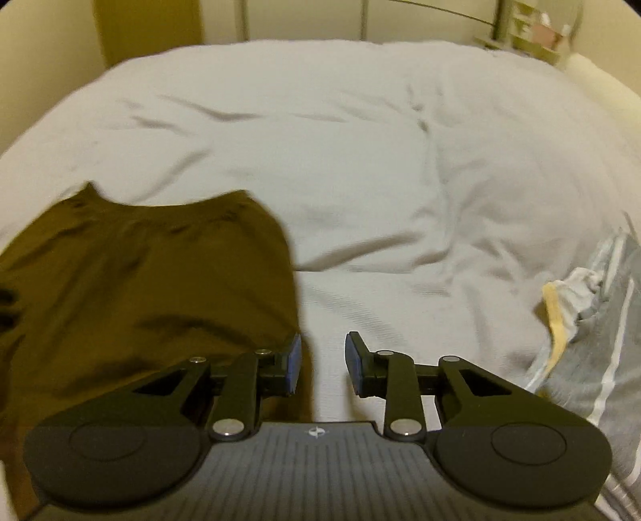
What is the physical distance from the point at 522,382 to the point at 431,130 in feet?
1.234

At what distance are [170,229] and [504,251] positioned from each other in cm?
32.2

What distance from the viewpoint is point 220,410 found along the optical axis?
63 mm

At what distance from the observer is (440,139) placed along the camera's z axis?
0.379 meters

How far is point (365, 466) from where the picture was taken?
0.046 meters

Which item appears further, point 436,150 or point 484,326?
point 436,150

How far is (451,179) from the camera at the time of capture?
32.6 cm

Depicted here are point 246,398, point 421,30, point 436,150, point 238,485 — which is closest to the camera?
point 238,485

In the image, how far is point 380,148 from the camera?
0.367 meters

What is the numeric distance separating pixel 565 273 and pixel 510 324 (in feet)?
0.289

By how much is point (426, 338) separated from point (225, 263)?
0.167 metres

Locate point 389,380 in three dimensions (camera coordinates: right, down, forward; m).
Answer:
(0.019, 0.030, 0.080)

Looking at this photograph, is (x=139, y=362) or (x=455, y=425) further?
(x=139, y=362)

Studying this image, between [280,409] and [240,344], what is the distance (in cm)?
5.4

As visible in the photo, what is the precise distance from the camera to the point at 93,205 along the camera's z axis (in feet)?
0.912

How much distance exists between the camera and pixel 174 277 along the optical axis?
0.219 meters

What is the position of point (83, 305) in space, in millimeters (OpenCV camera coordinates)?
(-212, 27, 203)

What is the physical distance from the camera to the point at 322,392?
0.182m

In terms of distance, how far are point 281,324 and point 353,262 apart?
9.3 cm

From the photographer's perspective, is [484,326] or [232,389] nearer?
[232,389]

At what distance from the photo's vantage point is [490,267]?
0.256 meters

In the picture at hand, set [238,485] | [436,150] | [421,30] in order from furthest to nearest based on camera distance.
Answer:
1. [421,30]
2. [436,150]
3. [238,485]

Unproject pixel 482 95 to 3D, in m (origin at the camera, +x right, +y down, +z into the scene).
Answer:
(0.301, -0.336, 0.424)
